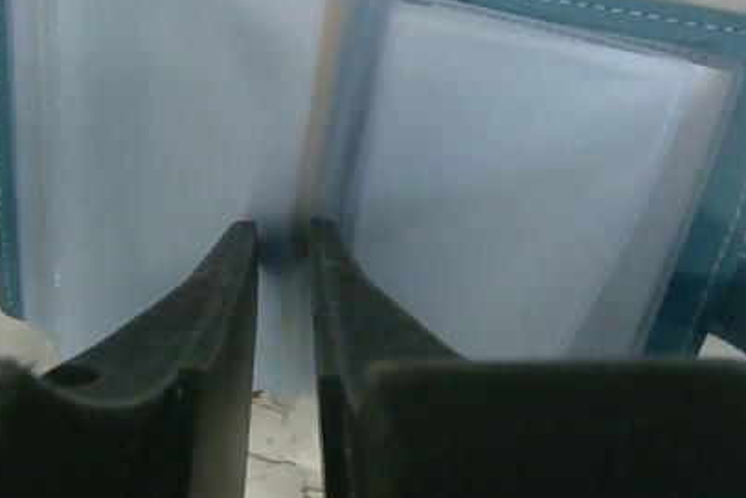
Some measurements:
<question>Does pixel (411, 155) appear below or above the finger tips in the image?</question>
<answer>above</answer>
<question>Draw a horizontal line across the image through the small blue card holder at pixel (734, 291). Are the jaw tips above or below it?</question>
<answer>above</answer>
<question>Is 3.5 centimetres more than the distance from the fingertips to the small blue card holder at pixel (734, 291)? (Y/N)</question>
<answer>N</answer>
